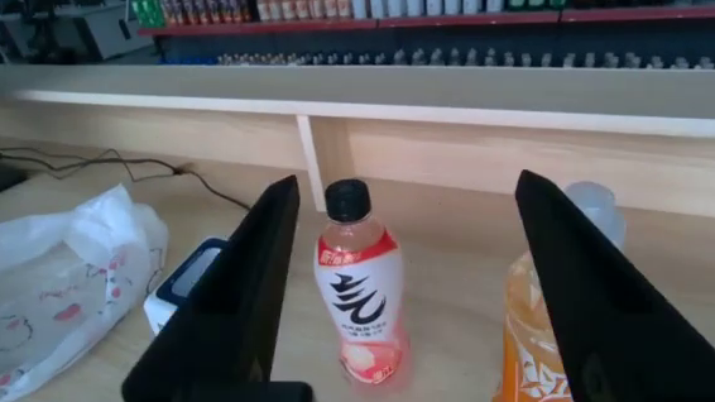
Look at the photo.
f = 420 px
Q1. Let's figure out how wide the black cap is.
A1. Roughly 28 millimeters

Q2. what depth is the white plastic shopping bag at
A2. Roughly 524 millimeters

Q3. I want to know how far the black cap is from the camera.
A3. Roughly 260 millimeters

